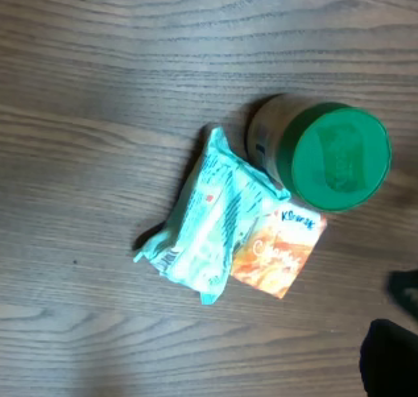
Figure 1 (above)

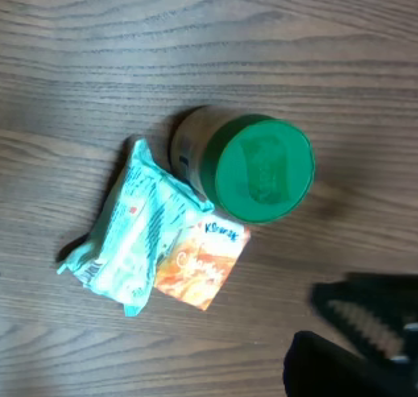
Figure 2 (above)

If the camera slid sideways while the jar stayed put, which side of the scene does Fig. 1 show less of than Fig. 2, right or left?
right
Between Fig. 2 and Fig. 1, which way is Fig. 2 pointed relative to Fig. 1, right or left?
right
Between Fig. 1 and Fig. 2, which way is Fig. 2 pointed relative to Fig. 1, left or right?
right
